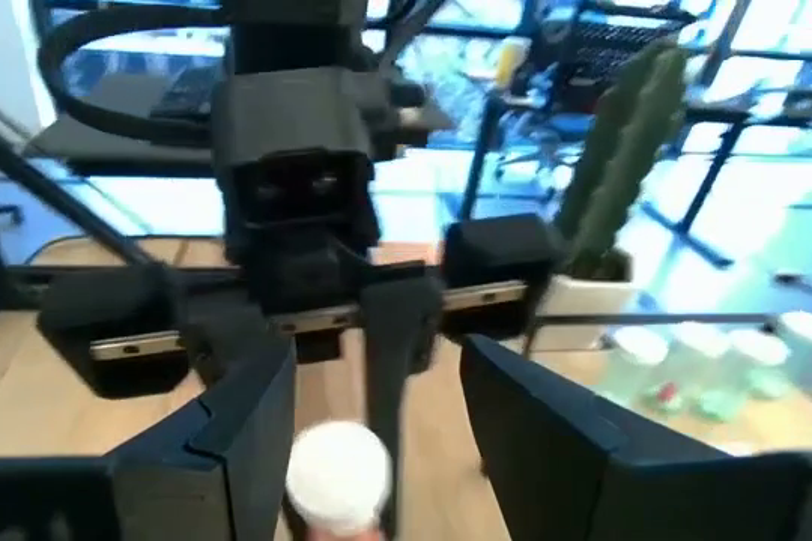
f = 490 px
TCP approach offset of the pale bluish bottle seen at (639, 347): 16.0 centimeters
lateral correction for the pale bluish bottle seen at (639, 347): right
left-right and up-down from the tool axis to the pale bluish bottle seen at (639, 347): right 16.8 centimeters, down 9.0 centimeters
